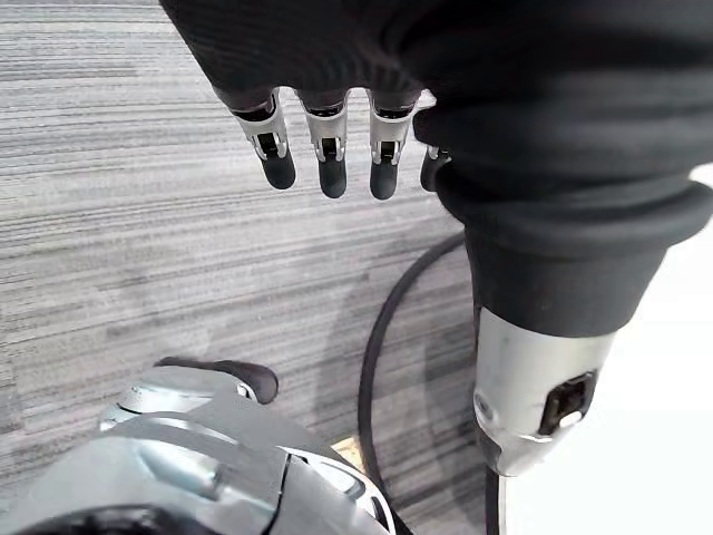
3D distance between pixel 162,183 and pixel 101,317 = 220 millimeters
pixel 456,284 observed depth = 699 millimeters
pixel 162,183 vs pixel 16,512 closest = pixel 16,512
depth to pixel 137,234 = 516 millimeters
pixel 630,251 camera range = 54 millimeters
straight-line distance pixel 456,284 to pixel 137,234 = 573 millimeters
